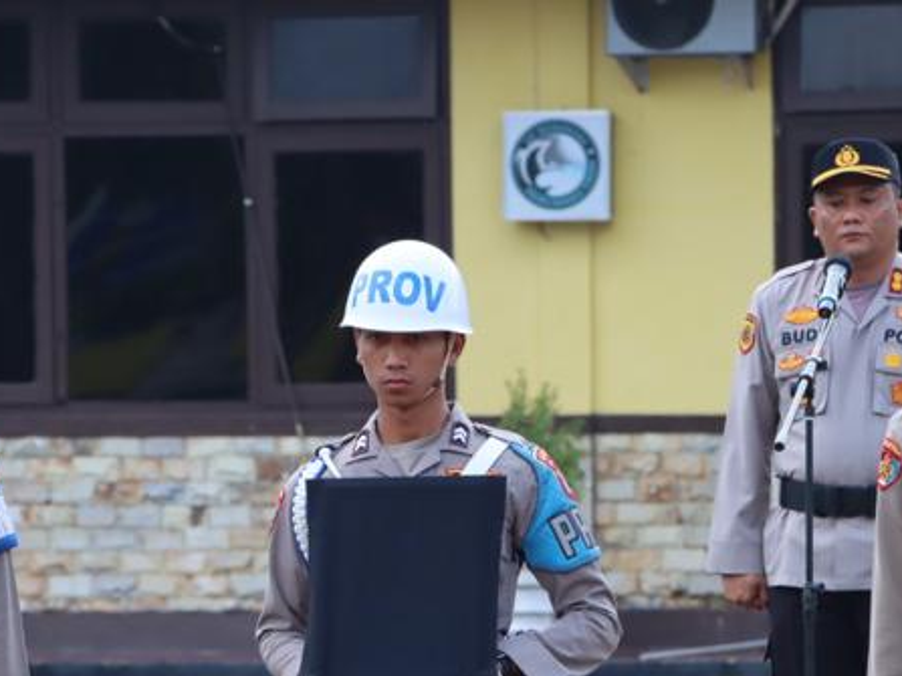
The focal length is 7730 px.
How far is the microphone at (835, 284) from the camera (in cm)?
1851.6
